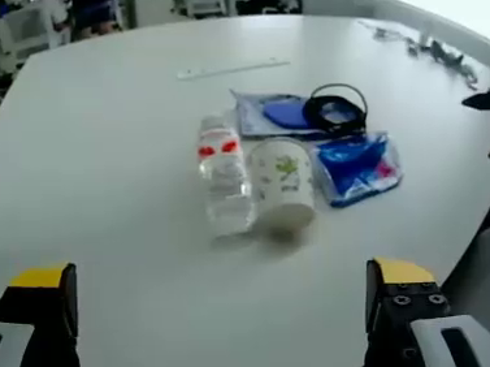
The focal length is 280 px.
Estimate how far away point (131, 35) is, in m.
0.918
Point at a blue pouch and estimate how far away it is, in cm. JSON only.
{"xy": [360, 165], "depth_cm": 32.8}
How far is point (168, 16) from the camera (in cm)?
295.8
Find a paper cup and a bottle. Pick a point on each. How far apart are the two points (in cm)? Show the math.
Paper cup: at (280, 160), depth ≈ 27.2 cm
Bottle: at (230, 206), depth ≈ 26.7 cm
Offset across the image ≈ 6.7 cm
Depth offset = 27.2 − 26.7 = 0.5 cm
Straight-line distance = √(offset across the image² + depth offset²) = √(6.7² + 0.5²) = 6.7 cm
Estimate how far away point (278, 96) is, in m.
0.487
